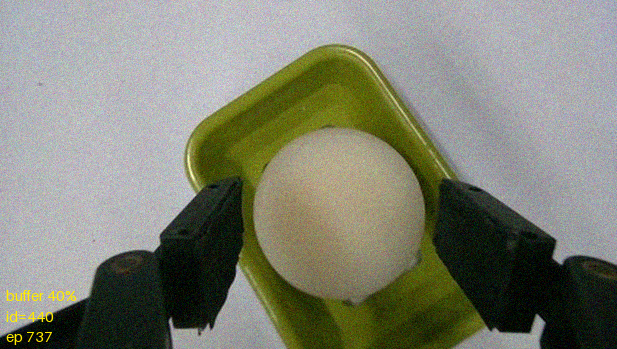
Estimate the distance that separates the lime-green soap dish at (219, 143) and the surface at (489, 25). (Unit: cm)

15.3cm.

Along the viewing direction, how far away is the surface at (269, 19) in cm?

17.7cm.

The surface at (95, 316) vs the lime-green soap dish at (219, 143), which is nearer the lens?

The surface at (95, 316).

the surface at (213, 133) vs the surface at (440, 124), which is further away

The surface at (440, 124).

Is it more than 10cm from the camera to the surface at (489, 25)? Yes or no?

Yes.

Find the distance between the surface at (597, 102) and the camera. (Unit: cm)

15.7cm.

